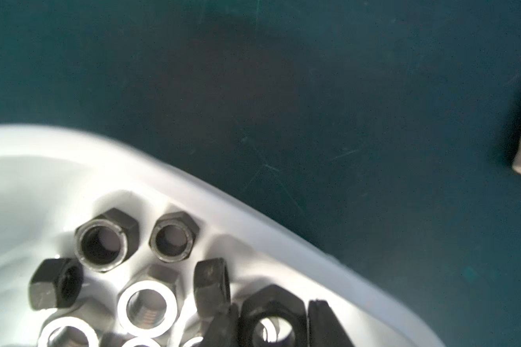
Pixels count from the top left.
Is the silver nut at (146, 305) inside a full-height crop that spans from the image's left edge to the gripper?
yes
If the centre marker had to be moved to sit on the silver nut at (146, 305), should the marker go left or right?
left
